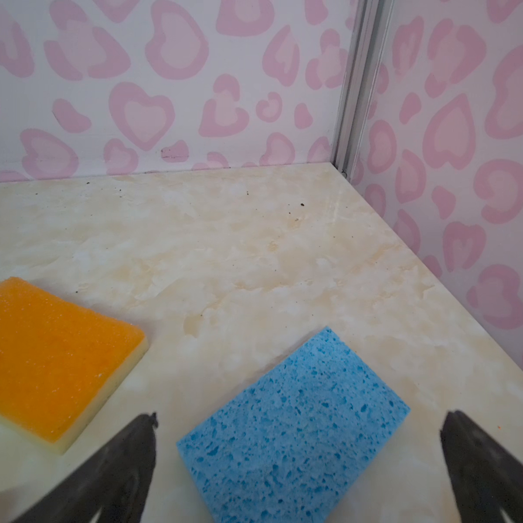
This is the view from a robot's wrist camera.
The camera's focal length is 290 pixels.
**Question:** vertical offset of the blue sponge at [276, 456] from the tool axis in the tool frame?
**Answer:** 7.2 cm down

**Question:** Is the target, the blue sponge at [276, 456], left or right of where the fingers are?
**Answer:** left

**Question:** How far away along the pointing direction is the orange sponge at [26, 354] from the gripper fingertips?
**Answer:** around 7.3 cm

**Question:** lateral offset of the orange sponge at [26, 354] from the end effector's fingertips.
**Answer:** 16.2 cm to the left

